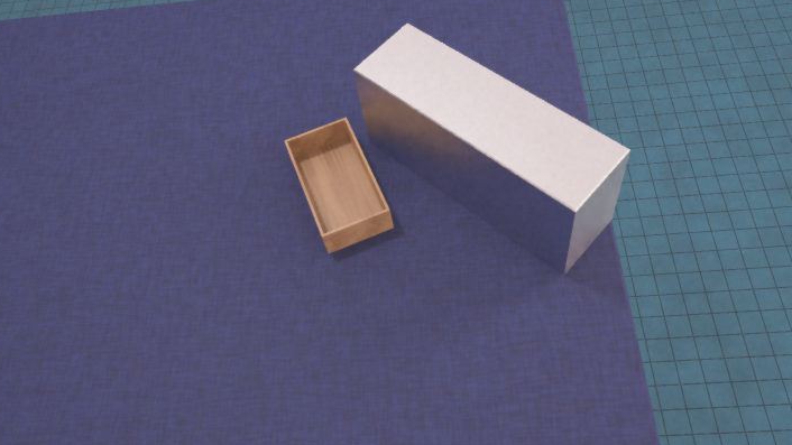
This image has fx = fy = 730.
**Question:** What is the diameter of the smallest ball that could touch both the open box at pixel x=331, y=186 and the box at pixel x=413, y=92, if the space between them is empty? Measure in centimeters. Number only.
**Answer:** 1.0

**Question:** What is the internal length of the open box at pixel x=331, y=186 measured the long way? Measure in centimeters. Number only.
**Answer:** 8.2

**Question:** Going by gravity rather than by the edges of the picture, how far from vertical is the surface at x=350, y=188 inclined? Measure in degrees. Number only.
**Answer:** 90

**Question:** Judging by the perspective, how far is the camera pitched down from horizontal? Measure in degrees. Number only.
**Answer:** 59

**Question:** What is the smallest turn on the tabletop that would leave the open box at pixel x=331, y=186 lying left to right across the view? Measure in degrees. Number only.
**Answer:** 68

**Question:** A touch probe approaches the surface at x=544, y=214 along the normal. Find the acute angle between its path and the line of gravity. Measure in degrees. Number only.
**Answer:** 90

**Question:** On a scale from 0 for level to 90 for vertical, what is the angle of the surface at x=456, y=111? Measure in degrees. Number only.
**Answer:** 0

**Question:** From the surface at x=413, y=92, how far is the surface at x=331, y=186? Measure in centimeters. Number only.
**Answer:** 10.1

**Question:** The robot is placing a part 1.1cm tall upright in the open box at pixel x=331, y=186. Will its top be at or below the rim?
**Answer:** yes

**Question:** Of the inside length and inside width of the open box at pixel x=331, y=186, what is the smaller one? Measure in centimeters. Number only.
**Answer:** 4.3

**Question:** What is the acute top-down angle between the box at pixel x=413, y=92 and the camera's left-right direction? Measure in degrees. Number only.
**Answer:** 43

